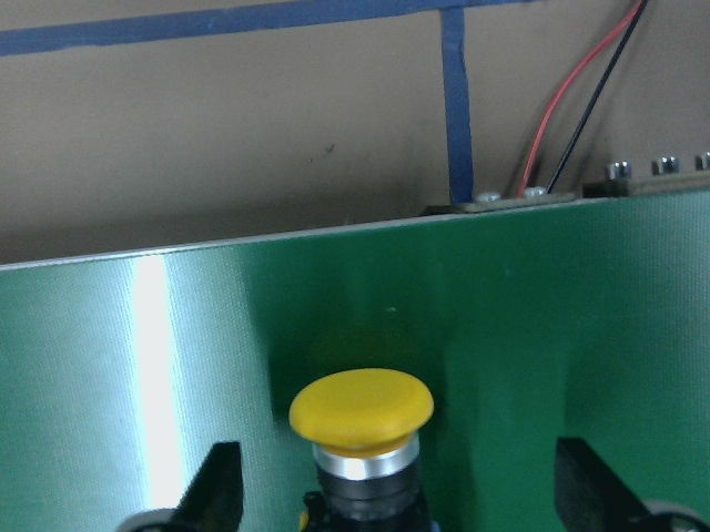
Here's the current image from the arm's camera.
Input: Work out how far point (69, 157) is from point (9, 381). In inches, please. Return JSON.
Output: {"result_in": 4.2}
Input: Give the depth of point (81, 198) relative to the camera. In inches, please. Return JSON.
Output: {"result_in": 9.0}
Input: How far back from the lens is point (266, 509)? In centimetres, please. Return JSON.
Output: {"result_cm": 16.7}
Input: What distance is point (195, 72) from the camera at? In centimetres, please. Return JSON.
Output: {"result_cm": 22.1}
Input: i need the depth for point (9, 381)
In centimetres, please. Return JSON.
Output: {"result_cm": 16.4}
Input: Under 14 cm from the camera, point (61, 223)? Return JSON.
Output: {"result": false}
